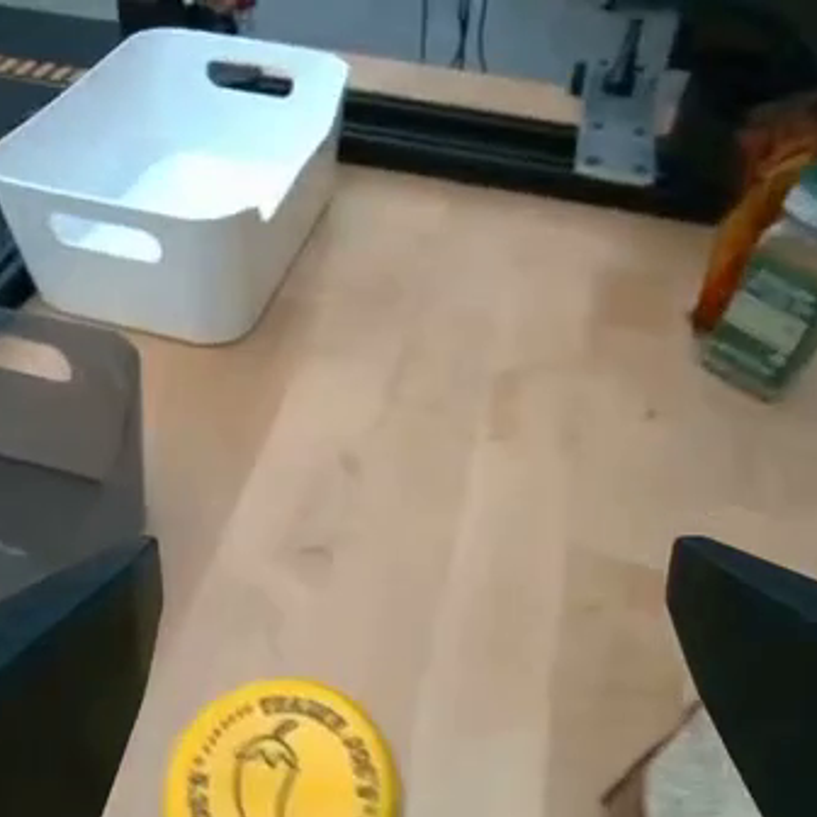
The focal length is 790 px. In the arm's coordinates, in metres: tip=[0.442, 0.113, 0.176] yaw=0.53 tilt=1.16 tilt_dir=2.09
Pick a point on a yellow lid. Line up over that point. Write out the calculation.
Yellow lid: pixel (280, 779)
Going straight down, the gripper lands at: (380, 790)
Error right in the picture ≈ -0.021 m
Error up in the picture ≈ 0.002 m
Picture right, in the arm's axes = (cos(yaw), sin(yaw)) = (cos(0.53), sin(0.53)) = (0.863, 0.506)
Picture up, in the arm's axes = (-sin(yaw), cos(yaw)) = (-0.506, 0.863)
Move = error right · picture right + error up · picture up = -0.021 · (0.863, 0.506) + 0.002 · (-0.506, 0.863) = (-0.019, -0.009) m
Target = tip + move = (0.442, 0.113) + (-0.019, -0.009) = (0.423, 0.104) m
Length of the move = √((-0.019)² + (-0.009)²) = 0.021 m
Lined up to begin with (within 0.02 m)? 0.021 ≥ 0.02, so no
